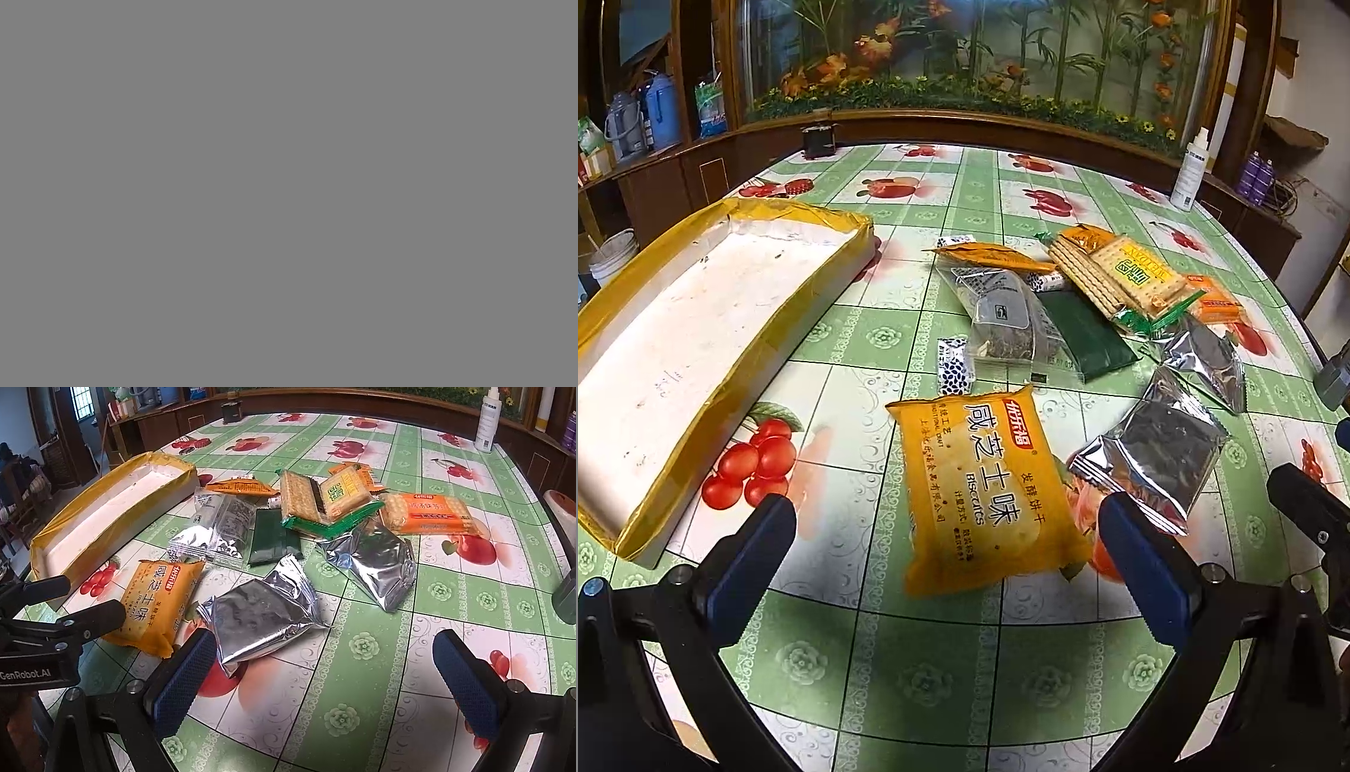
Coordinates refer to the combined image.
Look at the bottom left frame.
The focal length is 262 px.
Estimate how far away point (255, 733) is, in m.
0.133
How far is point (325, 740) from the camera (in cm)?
13.1
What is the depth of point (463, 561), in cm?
23.9
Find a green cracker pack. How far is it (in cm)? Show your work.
Position in the image: (330, 504)
Endpoints: (281, 505), (382, 502)
Apparent size = sqrt((382 - 281)^2 + (505 - 502)^2) = 101 px
Actual size ≈ 9.7 cm
Depth = focal length * actual size / apparent size = 262 * 9.7 / 101 = 25.2 cm
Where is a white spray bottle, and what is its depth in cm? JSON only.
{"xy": [488, 420], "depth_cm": 43.2}
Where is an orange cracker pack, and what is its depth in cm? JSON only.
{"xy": [427, 513], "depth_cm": 26.3}
